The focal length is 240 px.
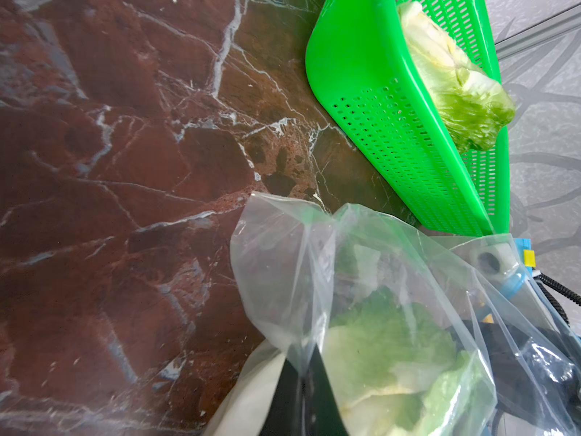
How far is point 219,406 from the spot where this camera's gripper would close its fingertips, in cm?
9.6

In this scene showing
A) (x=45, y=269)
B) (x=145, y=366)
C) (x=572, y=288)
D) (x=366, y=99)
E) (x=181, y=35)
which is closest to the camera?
(x=45, y=269)

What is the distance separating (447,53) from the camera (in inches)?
9.61

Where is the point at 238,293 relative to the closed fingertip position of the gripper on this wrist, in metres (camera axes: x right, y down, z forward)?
(-0.041, -0.003, 0.070)

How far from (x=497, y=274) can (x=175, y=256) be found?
0.28 metres

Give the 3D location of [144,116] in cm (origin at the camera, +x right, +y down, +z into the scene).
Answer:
(-7.8, -5.1, 13.7)

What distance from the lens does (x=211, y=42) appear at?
0.16 m

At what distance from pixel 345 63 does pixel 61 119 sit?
166mm

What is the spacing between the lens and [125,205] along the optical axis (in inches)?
5.09

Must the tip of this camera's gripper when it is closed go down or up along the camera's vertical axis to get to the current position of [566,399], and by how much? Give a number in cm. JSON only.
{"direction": "down", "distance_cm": 7.8}

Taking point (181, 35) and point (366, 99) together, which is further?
point (366, 99)

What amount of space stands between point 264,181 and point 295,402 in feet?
0.46

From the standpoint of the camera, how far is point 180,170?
0.15 meters

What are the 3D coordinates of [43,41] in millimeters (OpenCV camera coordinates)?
(-108, -72, 114)

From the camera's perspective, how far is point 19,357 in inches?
4.12

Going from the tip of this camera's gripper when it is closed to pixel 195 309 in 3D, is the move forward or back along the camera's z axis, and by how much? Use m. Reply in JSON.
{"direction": "forward", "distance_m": 0.052}

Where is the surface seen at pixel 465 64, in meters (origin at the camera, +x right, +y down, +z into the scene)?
(0.194, -0.160, 0.256)

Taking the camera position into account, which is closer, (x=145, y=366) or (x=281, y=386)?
(x=281, y=386)

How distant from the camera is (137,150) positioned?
0.13 m

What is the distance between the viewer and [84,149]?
4.75 inches

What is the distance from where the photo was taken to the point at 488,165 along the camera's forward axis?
0.37 meters

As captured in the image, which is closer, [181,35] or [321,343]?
[321,343]

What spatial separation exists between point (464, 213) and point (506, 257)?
0.06 meters

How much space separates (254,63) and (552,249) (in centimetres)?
77.7

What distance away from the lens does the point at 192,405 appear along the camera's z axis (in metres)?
0.14

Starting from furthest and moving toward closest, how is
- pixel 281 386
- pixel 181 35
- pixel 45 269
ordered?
pixel 181 35
pixel 45 269
pixel 281 386

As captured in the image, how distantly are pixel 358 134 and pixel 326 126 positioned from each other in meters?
0.03
